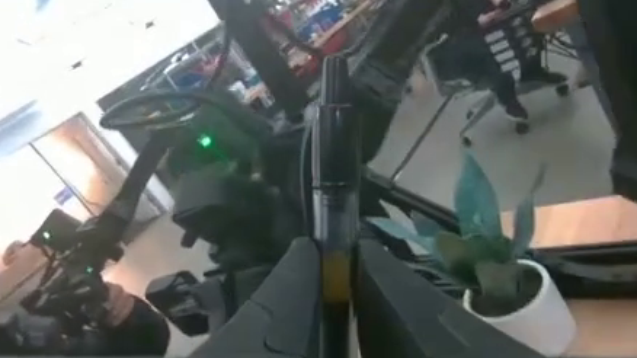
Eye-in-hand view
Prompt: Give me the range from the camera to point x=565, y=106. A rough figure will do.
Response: Roughly 116 inches.

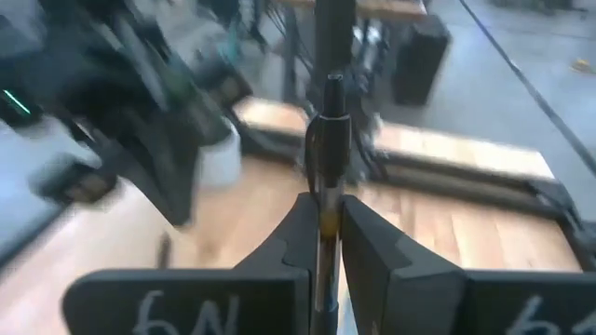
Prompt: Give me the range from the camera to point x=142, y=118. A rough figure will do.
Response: Roughly 9 inches.

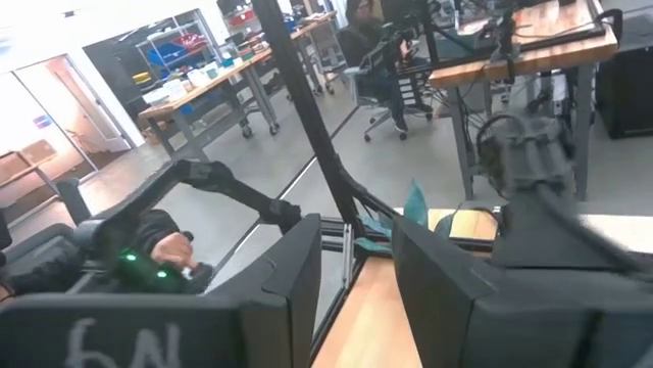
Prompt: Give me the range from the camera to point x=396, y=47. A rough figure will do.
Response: Roughly 83 inches.

